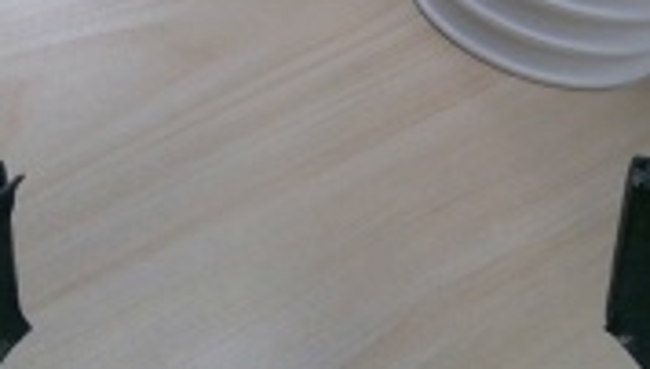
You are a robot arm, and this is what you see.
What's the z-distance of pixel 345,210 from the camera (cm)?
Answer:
19.7 cm.
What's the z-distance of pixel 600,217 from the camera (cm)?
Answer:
21.3 cm.
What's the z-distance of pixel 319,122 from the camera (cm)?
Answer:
21.5 cm.
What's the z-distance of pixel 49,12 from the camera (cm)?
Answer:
22.1 cm.
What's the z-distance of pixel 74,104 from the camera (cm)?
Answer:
20.2 cm.
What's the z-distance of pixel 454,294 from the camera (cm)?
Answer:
18.8 cm.
